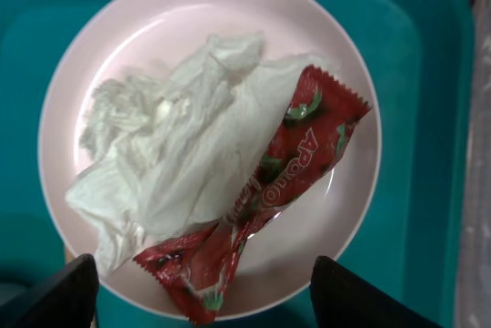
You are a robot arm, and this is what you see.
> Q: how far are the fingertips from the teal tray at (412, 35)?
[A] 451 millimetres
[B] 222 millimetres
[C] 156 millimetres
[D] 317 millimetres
[C] 156 millimetres
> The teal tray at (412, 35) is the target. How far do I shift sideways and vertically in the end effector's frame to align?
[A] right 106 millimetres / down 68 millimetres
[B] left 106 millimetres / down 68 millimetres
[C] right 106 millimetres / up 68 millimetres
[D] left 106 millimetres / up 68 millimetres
[C] right 106 millimetres / up 68 millimetres
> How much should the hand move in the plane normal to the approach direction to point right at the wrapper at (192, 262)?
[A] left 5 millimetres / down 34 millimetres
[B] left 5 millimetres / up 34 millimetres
[A] left 5 millimetres / down 34 millimetres
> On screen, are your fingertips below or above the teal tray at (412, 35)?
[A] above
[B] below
[B] below
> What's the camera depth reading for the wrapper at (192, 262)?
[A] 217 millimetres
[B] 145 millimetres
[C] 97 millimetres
[B] 145 millimetres
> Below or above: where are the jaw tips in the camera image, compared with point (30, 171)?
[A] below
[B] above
[A] below
